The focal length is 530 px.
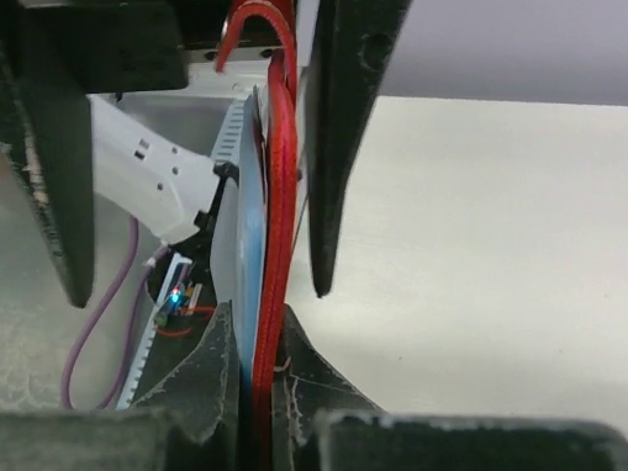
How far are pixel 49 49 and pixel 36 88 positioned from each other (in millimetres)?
21

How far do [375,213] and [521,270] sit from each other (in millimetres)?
150

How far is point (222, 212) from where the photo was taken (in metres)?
0.42

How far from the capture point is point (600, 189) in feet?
1.83

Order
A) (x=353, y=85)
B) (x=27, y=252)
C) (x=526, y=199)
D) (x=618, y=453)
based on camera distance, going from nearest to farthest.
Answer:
(x=618, y=453) → (x=353, y=85) → (x=526, y=199) → (x=27, y=252)

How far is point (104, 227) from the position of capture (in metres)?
0.60

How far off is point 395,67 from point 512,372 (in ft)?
1.27

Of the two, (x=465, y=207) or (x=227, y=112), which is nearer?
(x=465, y=207)

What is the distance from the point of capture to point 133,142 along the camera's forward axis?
37.6cm

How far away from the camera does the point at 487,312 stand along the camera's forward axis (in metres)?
0.50

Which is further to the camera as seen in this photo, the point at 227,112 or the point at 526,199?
the point at 227,112

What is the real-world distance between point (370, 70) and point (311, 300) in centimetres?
40.5

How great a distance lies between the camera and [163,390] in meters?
0.08

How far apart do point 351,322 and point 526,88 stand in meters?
0.36

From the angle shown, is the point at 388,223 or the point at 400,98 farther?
the point at 400,98

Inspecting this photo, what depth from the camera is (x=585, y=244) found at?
52.7cm

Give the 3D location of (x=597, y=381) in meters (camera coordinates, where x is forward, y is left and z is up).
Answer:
(0.461, -0.234, -0.122)

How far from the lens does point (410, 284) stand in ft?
1.72

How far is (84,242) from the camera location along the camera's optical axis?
166 millimetres

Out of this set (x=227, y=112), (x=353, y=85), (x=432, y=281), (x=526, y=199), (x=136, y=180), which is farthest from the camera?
(x=227, y=112)

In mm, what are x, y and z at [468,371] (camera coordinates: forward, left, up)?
(476, -134, -119)

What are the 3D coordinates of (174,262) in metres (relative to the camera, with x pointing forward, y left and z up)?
(0.564, 0.151, -0.029)

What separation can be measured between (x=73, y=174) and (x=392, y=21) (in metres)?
0.10
